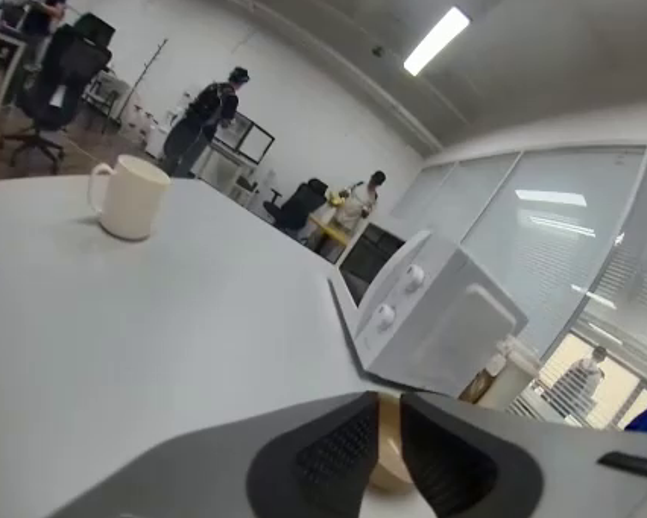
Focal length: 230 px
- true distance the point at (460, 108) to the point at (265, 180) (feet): 10
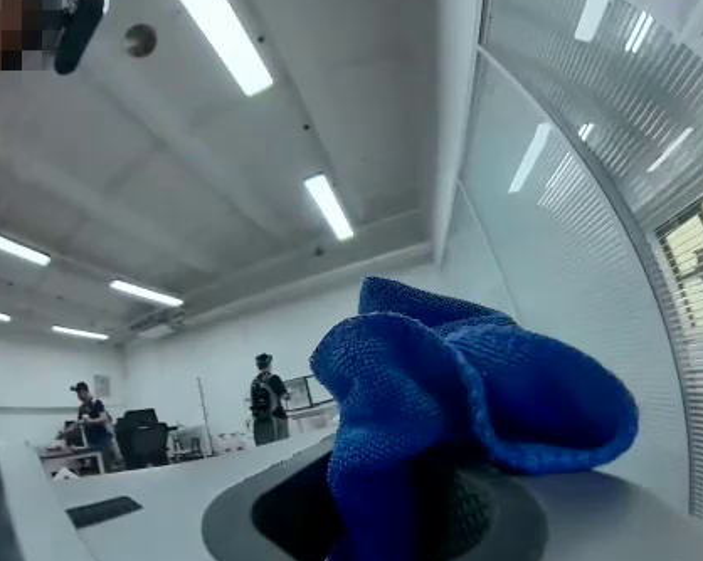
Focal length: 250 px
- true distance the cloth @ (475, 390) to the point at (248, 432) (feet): 15
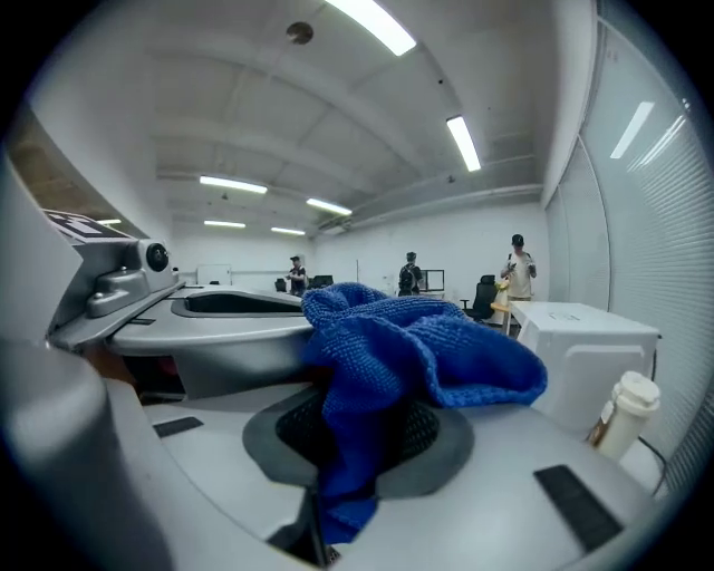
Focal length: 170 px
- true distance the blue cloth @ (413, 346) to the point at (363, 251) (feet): 17
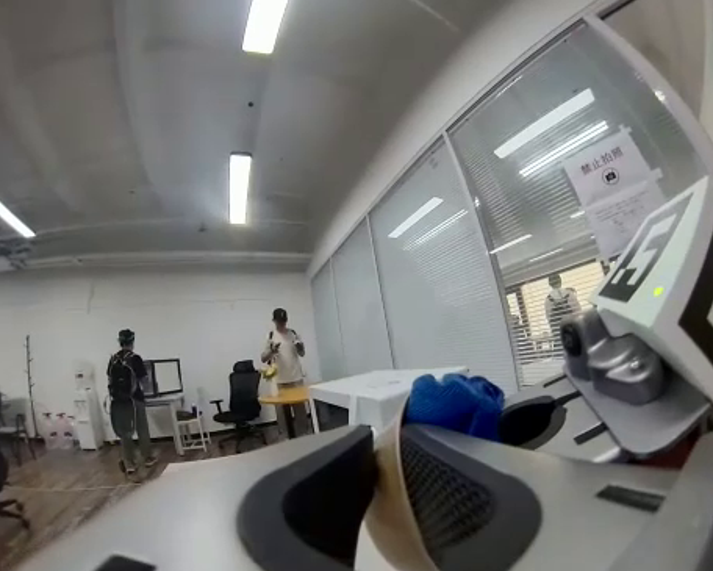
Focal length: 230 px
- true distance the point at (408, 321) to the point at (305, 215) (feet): 9
